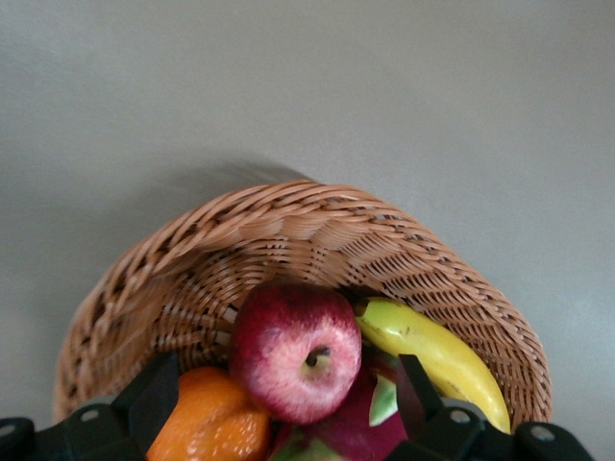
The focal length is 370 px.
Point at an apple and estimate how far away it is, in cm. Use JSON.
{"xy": [295, 336], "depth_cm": 17.4}
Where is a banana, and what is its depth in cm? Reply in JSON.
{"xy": [391, 326], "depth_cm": 24.8}
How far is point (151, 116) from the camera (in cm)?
21.7
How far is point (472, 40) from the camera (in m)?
0.265
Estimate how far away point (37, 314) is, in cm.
22.2
